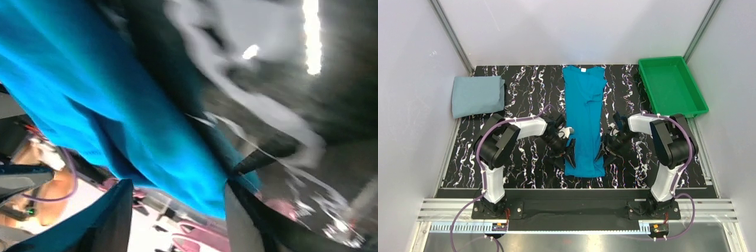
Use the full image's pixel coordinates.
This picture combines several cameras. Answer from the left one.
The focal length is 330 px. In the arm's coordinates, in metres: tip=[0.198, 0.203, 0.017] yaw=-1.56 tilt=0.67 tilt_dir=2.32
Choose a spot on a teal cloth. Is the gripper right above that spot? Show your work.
Teal cloth: at (79, 63)
Spot straight below the gripper: (177, 183)
Gap right in the picture ≈ -0.024 m
Gap up in the picture ≈ 0.084 m
Picture right, in the arm's axes = (cos(yaw), sin(yaw)) = (cos(-1.56), sin(-1.56)) = (0.011, -1.000)
Picture up, in the arm's axes = (-sin(yaw), cos(yaw)) = (1.000, 0.011)
Move = gap right × picture right + gap up × picture up = -0.024 × (0.011, -1.000) + 0.084 × (1.000, 0.011) = (0.084, 0.025) m
Goal = tip + move = (0.198, 0.203) + (0.084, 0.025) = (0.282, 0.228) m
Distance to move = √(0.084² + 0.025²) = 0.088 m
Lined up (within 0.02 m)? 0.088 ≥ 0.02, so no
